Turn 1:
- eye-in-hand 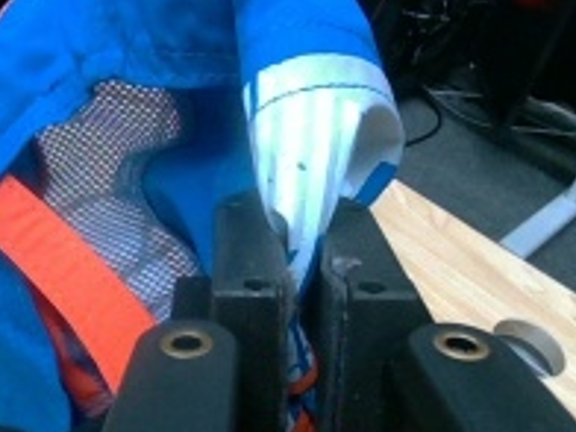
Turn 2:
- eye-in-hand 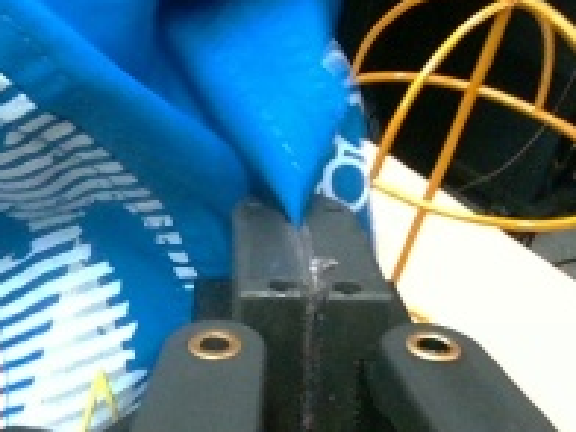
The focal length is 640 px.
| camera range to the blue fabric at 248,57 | 10 cm |
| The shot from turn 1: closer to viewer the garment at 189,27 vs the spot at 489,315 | The garment at 189,27 |
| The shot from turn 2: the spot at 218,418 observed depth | 6 cm |
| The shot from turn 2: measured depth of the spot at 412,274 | 55 cm |
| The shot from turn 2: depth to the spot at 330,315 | 8 cm |
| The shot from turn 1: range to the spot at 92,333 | 10 cm |
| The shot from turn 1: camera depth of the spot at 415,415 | 7 cm |
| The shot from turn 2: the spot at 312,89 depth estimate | 10 cm |
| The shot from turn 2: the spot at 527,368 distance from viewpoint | 48 cm |
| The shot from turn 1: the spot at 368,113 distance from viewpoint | 10 cm |
